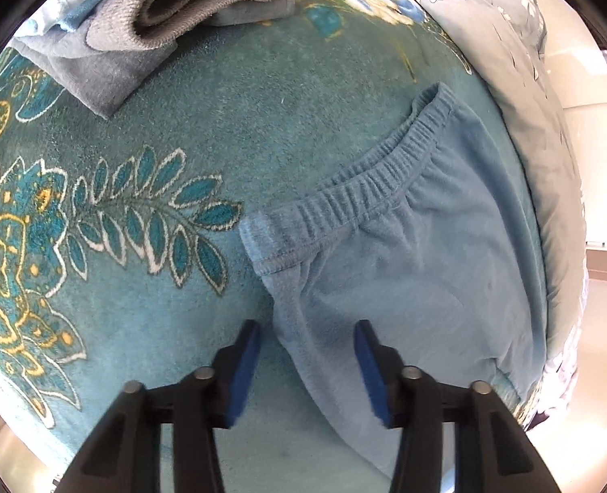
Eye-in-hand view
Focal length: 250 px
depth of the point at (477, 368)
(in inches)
6.5
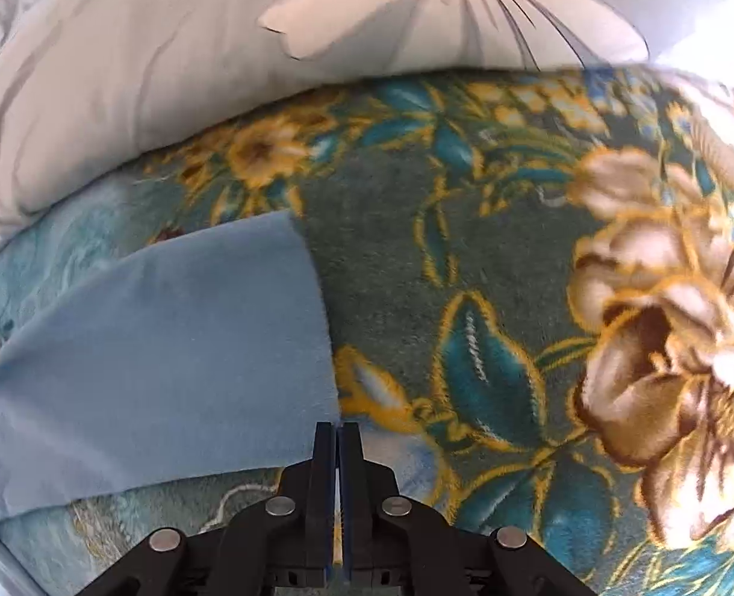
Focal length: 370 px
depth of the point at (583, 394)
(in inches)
4.8
